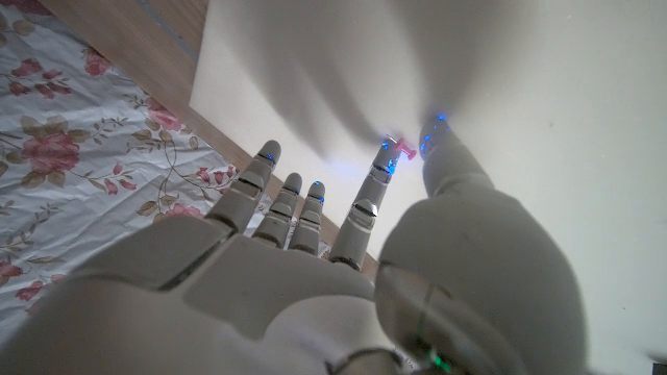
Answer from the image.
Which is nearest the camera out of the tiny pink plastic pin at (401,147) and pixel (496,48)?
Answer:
pixel (496,48)
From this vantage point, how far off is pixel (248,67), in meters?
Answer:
about 0.172 m
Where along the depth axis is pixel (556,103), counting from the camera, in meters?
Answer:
about 0.093 m
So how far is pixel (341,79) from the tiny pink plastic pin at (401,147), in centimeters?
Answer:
about 5.4 cm
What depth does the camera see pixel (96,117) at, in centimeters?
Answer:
about 36.8 cm
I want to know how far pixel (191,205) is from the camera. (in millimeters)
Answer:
about 459 mm
